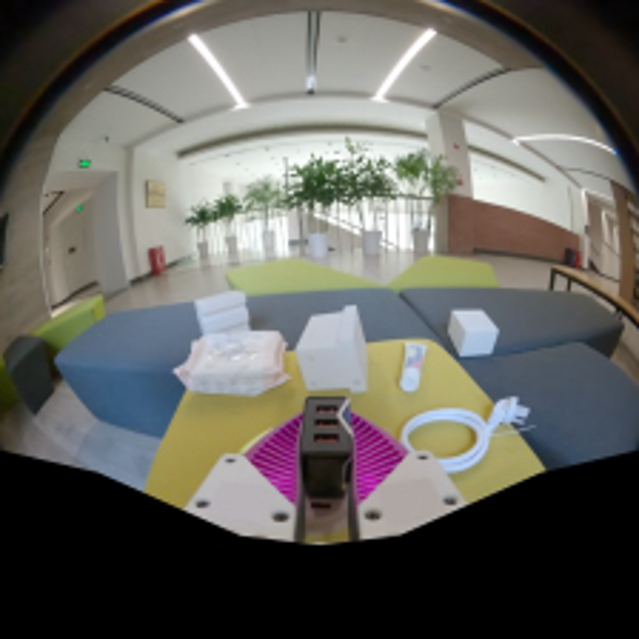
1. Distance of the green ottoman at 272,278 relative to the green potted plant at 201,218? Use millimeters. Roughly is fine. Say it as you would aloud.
Five thousand three hundred seventy-four millimetres.
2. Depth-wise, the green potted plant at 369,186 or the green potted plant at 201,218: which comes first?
The green potted plant at 369,186.
